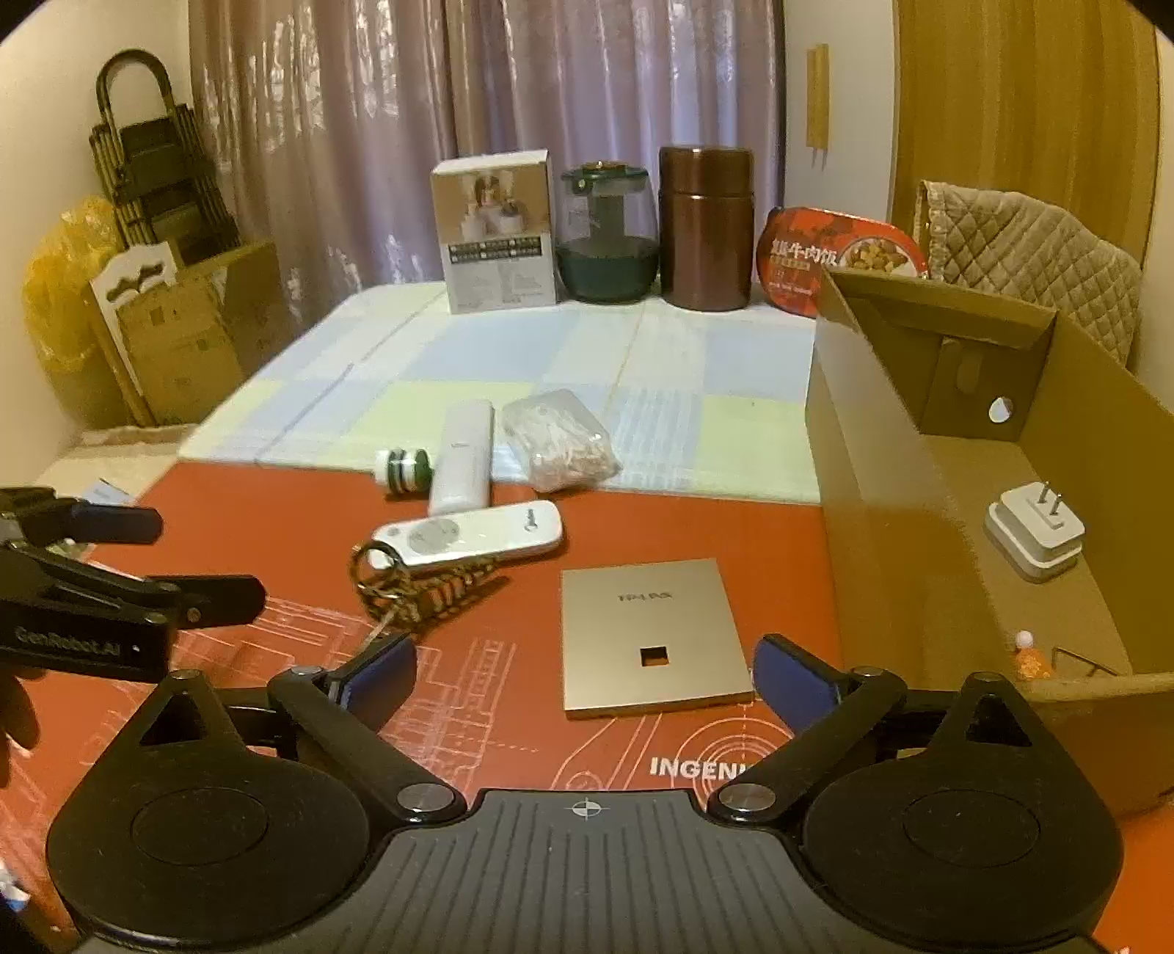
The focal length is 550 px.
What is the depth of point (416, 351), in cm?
55.5
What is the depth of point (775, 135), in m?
1.10
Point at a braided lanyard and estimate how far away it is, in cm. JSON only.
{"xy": [423, 584], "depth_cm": 27.7}
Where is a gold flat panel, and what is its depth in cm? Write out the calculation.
Pixel: (654, 635)
Opposite edges: (561, 645), (736, 628)
Apparent span = sqrt((736 - 561)^2 + (645 - 628)^2) = 176 px
True span: about 8.5 cm
Distance from the camera = focal length * true span / apparent span = 550 * 8.5 / 176 = 26.6 cm
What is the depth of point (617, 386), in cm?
46.6
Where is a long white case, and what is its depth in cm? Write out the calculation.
Pixel: (463, 456)
Opposite edges: (436, 457), (491, 459)
Apparent span = sqrt((491 - 436)^2 + (459 - 457)^2) = 55 px
True span: about 3.9 cm
Distance from the camera = focal length * true span / apparent span = 550 * 3.9 / 55 = 39.0 cm
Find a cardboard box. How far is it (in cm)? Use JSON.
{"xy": [881, 470], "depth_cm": 20.3}
